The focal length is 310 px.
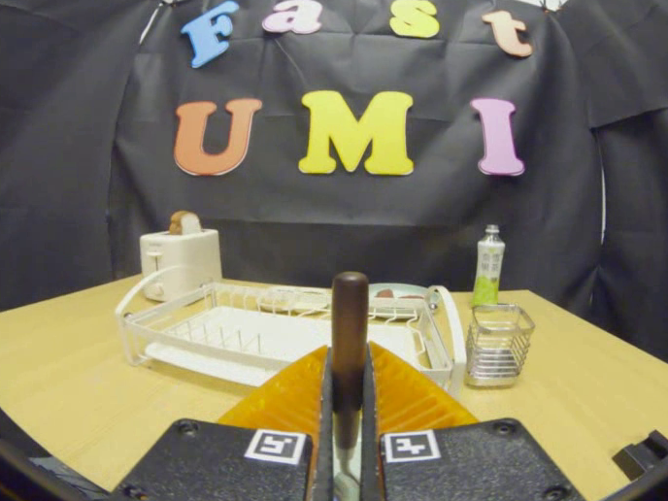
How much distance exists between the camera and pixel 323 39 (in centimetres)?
84.8

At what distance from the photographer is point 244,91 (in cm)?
88.5

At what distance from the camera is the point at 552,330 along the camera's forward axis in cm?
43.9

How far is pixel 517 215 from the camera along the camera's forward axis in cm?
86.9

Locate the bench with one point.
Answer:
(51, 372)

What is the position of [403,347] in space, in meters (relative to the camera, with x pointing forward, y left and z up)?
(0.436, -0.100, -0.166)

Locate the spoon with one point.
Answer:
[350, 333]

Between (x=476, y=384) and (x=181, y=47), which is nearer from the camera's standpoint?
(x=476, y=384)

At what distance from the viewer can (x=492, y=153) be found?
2.790ft

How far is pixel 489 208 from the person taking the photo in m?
0.876

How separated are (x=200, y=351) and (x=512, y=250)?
3.038 ft

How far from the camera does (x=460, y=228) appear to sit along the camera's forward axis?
0.891 metres

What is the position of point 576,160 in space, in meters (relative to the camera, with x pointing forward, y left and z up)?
(0.801, -0.843, 0.341)

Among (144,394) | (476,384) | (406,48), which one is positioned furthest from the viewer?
(406,48)

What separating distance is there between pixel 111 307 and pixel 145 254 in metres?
0.153

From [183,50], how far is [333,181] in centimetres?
88.4

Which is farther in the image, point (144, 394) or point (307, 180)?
point (307, 180)

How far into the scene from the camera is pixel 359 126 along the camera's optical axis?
887 millimetres

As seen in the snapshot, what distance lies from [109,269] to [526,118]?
1578 millimetres
